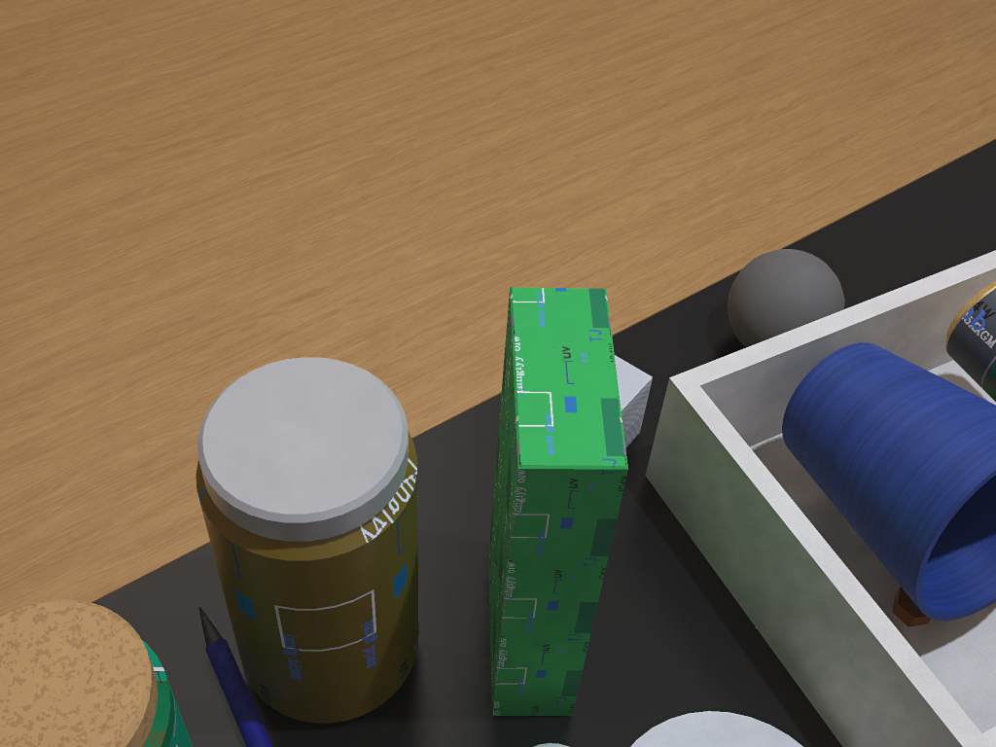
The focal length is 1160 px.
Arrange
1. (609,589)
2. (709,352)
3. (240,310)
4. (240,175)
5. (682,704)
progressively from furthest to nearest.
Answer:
(240,175), (240,310), (709,352), (609,589), (682,704)

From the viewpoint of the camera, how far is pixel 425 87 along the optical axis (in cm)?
199.5

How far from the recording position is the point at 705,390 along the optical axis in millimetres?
523

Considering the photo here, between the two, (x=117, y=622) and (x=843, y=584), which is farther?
(x=843, y=584)

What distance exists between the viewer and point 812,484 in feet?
1.88

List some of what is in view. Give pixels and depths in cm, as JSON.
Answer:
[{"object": "ball", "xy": [781, 295], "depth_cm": 58.7}, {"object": "box", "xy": [552, 495], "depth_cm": 36.6}]

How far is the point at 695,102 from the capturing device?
2.00 metres

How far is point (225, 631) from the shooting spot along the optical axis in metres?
0.51

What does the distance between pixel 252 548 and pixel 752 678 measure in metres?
0.24

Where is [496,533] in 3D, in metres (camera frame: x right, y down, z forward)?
(-0.001, 0.065, 0.472)

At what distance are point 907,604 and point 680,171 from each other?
1428 millimetres

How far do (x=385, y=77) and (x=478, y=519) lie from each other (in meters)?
1.58

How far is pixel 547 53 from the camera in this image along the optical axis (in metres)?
2.08

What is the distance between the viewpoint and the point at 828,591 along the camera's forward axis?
18.06 inches

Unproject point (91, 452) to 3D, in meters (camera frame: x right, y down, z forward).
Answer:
(-0.512, 0.100, 1.461)

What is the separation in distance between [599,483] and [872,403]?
0.590ft

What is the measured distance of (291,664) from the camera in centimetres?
44.0

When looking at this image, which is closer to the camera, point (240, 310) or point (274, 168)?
point (240, 310)
